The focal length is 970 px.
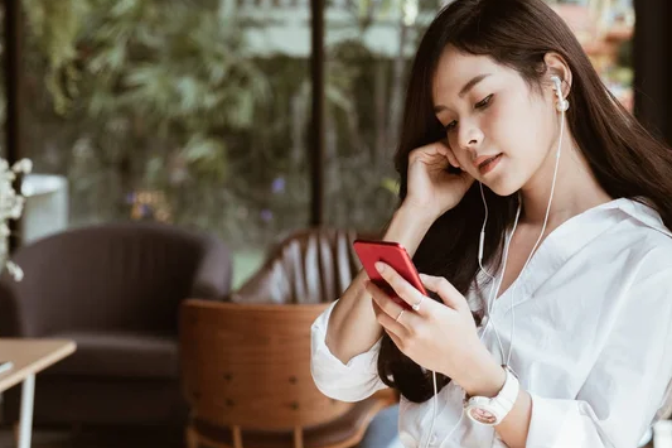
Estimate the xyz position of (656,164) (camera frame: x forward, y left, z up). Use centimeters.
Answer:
(154, -51, 9)

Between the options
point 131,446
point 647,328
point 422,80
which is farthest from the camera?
point 131,446

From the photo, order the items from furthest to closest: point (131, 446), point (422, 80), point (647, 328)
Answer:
point (131, 446) > point (422, 80) > point (647, 328)

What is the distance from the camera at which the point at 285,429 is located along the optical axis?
335cm

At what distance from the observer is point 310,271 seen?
4.49 metres

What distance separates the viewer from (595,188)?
157 centimetres

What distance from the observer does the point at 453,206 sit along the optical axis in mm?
1759

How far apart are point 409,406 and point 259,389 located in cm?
169

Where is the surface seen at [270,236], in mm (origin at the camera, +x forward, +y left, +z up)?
(5168, 350, -67)

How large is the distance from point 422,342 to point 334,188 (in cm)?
383

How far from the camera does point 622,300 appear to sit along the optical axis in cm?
137

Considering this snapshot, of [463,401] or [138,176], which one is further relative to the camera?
[138,176]

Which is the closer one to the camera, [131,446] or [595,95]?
[595,95]

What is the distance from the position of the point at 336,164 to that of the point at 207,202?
28.2 inches

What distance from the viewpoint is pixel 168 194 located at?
5.17 meters

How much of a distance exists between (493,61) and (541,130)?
0.43 feet

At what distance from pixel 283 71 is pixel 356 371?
11.8ft

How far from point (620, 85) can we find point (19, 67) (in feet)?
10.1

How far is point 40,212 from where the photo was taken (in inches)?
205

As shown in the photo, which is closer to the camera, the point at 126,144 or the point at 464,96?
the point at 464,96

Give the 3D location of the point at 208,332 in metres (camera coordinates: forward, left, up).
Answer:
(3.27, 0.43, -0.37)

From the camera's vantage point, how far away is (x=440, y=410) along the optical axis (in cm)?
154

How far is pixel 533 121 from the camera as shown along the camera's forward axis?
148 centimetres
